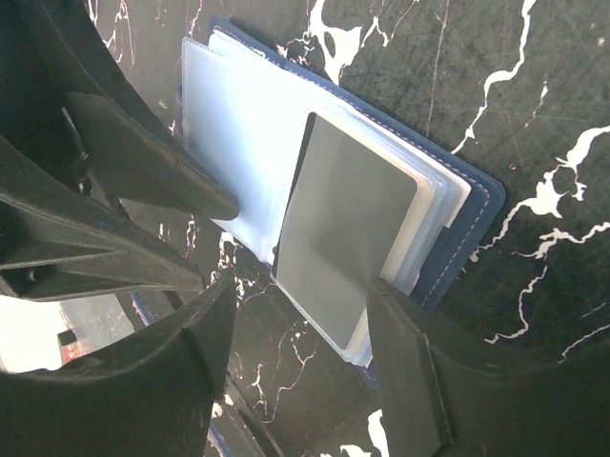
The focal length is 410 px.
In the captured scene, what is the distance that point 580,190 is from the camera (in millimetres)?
107

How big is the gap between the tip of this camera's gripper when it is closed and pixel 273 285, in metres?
0.082

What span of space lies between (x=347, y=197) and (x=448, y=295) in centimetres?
5.0

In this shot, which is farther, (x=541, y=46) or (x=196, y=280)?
(x=196, y=280)

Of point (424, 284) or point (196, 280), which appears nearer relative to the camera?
point (424, 284)

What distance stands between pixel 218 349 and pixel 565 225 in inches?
4.07

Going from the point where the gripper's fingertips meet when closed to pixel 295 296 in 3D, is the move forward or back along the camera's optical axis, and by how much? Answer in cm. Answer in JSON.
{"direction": "forward", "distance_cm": 4.3}

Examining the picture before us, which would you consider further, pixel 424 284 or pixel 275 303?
pixel 275 303

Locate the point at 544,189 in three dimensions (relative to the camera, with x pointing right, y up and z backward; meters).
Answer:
(0.066, 0.011, -0.113)

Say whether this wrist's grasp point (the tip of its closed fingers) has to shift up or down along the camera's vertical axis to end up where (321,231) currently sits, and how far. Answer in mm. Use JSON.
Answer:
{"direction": "up", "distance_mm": 19}

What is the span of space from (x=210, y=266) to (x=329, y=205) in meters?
0.147

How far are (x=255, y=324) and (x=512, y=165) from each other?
181mm

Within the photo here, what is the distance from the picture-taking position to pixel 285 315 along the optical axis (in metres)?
0.228

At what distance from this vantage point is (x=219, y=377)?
12.2 centimetres

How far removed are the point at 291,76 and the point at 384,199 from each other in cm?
6.4

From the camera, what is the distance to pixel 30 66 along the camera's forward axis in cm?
16.0

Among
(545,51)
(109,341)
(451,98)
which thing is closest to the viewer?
(545,51)

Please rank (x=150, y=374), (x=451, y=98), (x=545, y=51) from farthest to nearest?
(x=451, y=98) > (x=545, y=51) > (x=150, y=374)

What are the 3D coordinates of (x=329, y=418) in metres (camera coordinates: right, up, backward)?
(0.013, -0.103, -0.223)

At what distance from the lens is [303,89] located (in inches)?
6.22

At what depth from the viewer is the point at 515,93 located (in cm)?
11.3

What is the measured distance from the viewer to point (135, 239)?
167 mm

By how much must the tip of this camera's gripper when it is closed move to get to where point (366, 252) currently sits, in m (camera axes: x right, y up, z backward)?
(0.024, 0.012, -0.001)

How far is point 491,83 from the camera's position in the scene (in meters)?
0.117

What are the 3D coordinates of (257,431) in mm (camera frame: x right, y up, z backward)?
(-35, -152, -305)

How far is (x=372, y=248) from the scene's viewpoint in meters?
0.148

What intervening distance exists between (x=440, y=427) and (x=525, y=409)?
2.6 centimetres
